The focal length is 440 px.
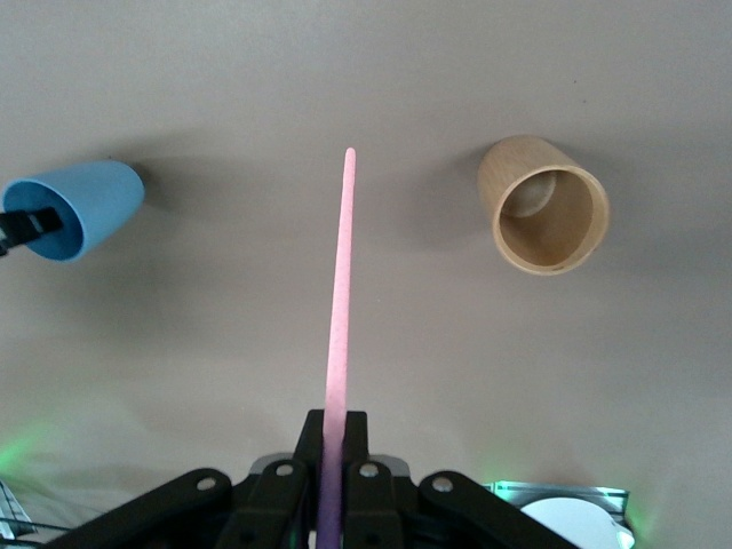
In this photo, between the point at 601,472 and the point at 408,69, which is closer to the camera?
the point at 408,69

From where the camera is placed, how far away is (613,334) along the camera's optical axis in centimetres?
49.0

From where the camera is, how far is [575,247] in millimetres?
335

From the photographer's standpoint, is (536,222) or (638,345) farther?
(638,345)

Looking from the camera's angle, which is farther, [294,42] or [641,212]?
[641,212]

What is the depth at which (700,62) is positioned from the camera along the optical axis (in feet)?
1.189

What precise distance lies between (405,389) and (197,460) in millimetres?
362

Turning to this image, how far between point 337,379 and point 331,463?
30 mm

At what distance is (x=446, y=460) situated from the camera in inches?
24.15

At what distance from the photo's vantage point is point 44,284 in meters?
0.557

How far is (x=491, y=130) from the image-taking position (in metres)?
0.408

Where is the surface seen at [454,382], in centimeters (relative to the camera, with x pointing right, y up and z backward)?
(10.7, -13.2, -54.9)

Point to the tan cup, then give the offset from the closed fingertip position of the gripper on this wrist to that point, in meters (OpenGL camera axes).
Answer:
[548, 205], offset (0.180, 0.126, -0.251)

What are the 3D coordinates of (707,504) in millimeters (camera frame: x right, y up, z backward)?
(454, -307, -589)

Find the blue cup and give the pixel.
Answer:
(73,207)

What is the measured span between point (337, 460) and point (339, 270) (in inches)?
3.56

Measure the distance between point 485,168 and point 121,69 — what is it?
1.181 feet

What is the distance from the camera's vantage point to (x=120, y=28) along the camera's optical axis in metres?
0.407

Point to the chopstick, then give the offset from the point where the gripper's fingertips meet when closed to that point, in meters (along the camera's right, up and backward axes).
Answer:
(339,297), offset (-0.002, 0.051, -0.023)

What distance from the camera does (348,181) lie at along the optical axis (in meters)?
0.261
